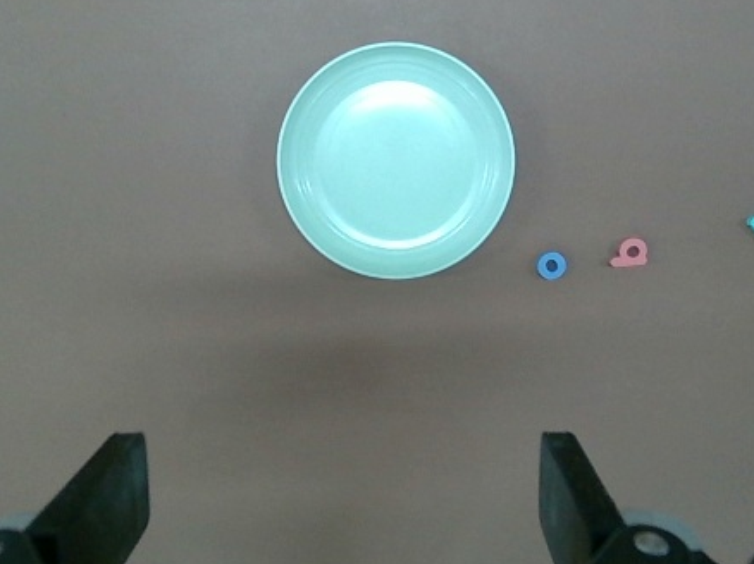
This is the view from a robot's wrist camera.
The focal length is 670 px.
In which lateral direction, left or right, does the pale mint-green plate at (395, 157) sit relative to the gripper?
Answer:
Right.
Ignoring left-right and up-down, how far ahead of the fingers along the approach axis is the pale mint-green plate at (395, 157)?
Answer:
Approximately 0.416 meters.
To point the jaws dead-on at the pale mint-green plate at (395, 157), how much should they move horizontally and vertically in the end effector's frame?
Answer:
Right 0.016 meters and up 0.058 meters.
